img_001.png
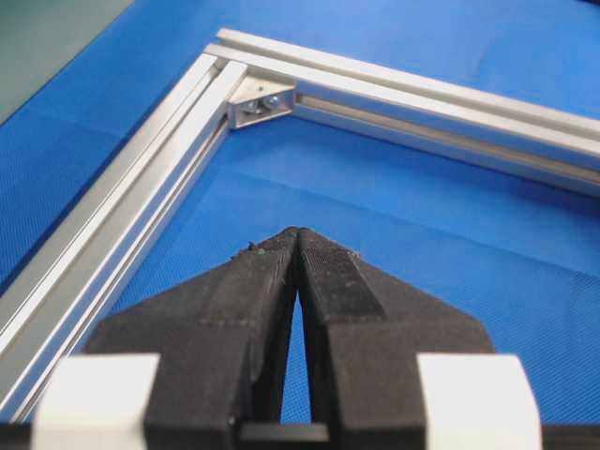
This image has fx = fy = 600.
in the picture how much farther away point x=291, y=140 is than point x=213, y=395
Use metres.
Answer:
Approximately 0.27 m.
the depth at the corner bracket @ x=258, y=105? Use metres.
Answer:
Approximately 0.34 m.
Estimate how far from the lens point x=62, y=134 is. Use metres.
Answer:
Approximately 0.33 m.
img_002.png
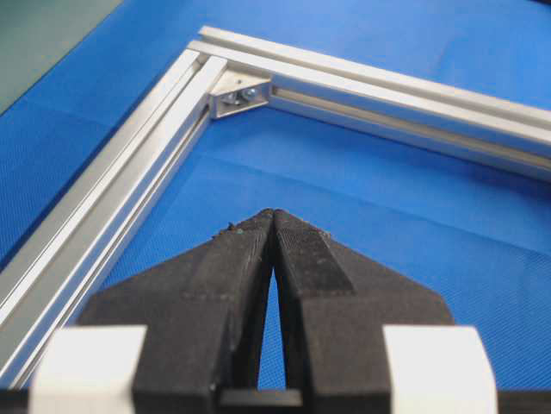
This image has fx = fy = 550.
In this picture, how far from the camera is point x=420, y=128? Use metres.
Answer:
Approximately 0.32 m.
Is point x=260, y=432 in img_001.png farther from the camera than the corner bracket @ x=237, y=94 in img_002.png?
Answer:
No.
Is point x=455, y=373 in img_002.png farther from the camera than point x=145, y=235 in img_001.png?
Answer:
No.
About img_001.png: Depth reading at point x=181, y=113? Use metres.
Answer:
Approximately 0.32 m.
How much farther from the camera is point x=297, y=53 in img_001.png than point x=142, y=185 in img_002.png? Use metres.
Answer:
0.07 m.
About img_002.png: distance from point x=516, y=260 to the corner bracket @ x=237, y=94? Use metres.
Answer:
Approximately 0.18 m.
